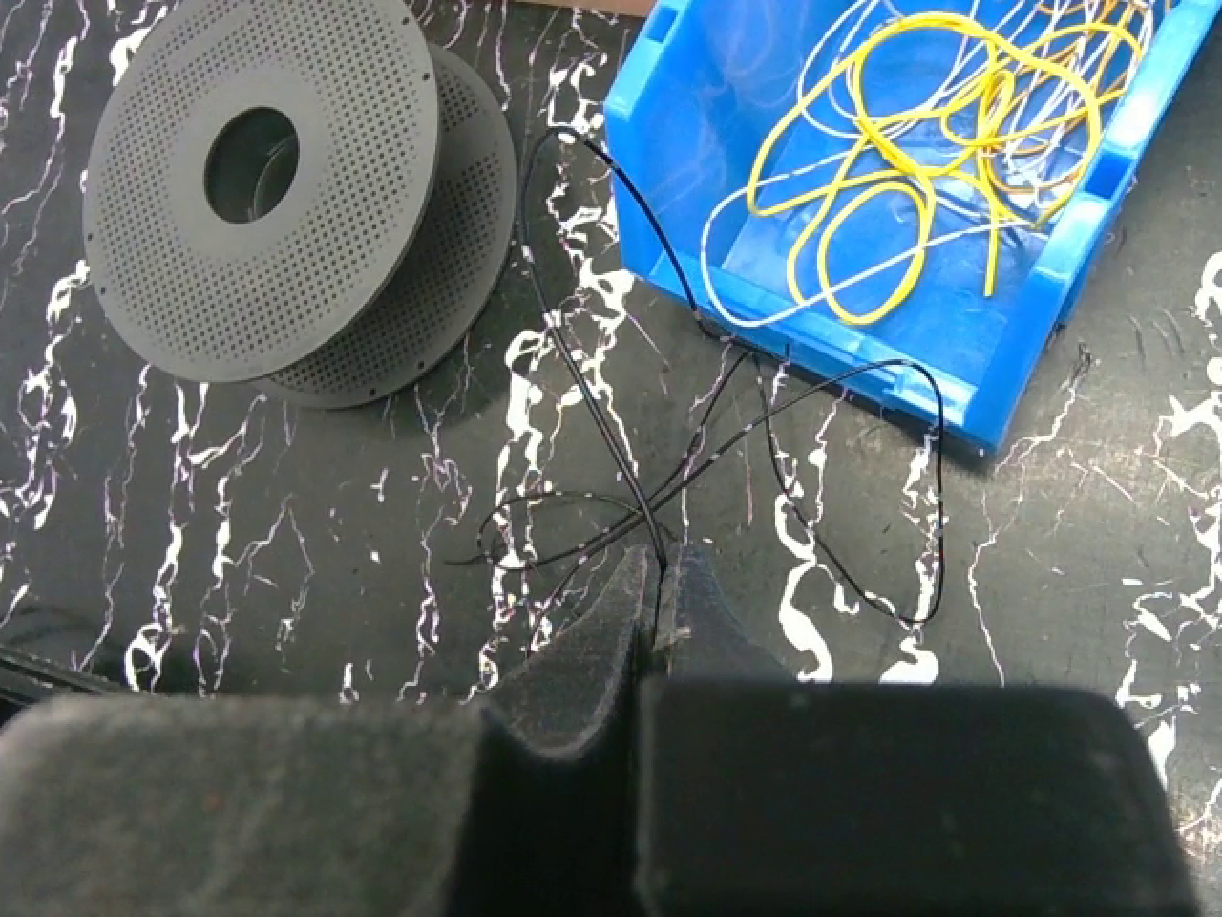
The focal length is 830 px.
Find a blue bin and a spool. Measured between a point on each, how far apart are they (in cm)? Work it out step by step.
Blue bin: pixel (703, 94), depth ~ 28.5 cm
Spool: pixel (298, 201), depth ~ 35.4 cm
Gap in the image plane ~ 17.5 cm
Depth gap = 35.4 - 28.5 = 6.9 cm
Straight-line distance = sqrt(gap in the image plane**2 + depth gap**2) = sqrt(17.5**2 + 6.9**2) = 18.8 cm
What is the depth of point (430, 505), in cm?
39.3
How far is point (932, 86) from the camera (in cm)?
33.6
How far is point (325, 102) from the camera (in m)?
0.355
